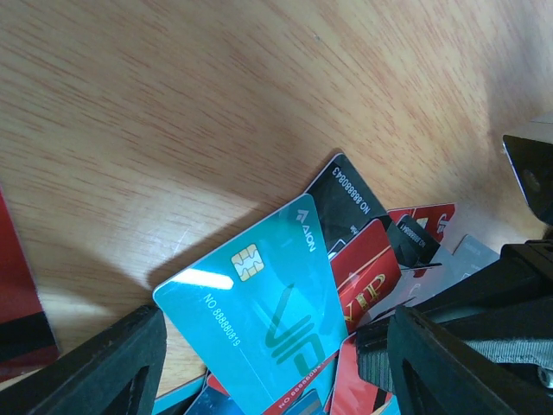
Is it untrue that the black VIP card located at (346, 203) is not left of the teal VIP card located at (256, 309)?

No

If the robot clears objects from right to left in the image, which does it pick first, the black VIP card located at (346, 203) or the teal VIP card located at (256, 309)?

The black VIP card

